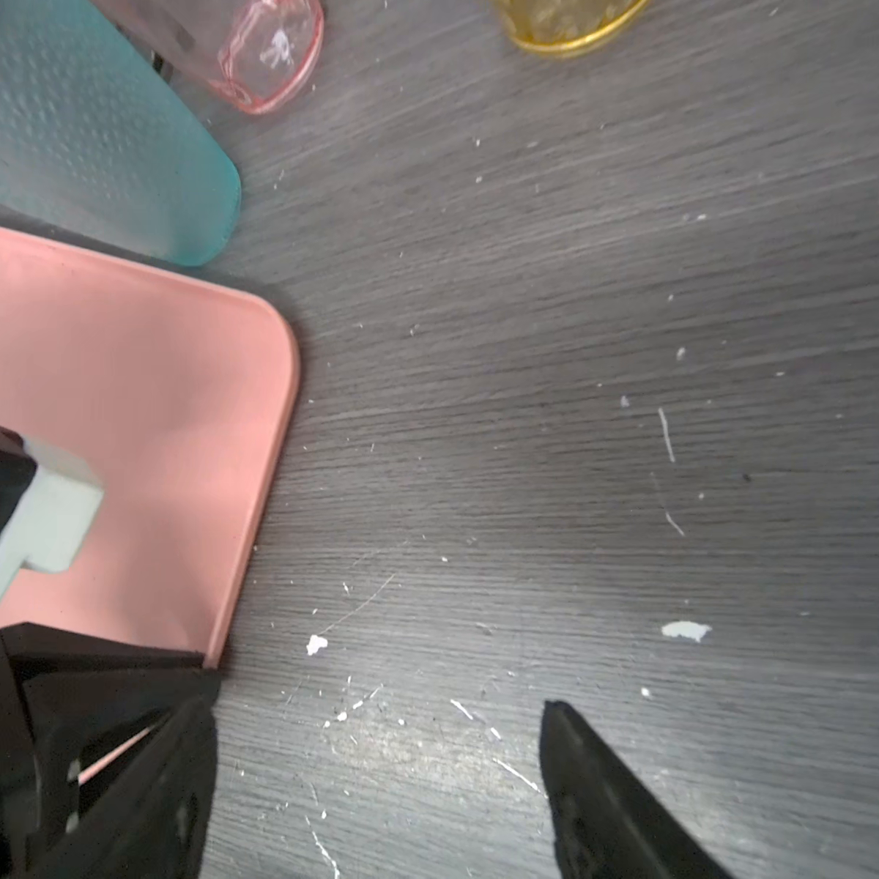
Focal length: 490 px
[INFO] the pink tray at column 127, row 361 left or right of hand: Left
